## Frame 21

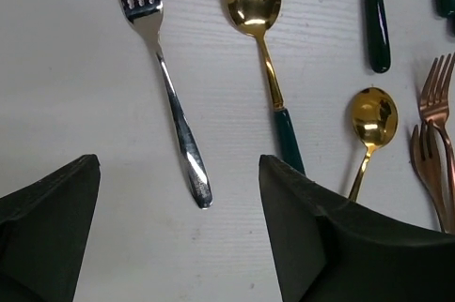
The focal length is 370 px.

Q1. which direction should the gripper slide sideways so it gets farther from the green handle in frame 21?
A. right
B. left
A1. B.

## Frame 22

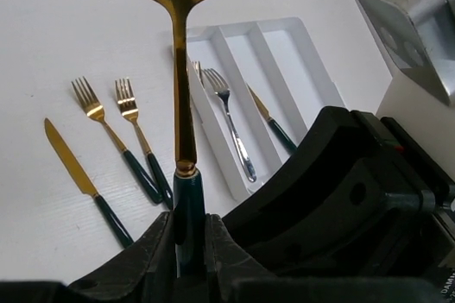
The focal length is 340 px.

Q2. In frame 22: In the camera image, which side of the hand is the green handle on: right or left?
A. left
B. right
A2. A.

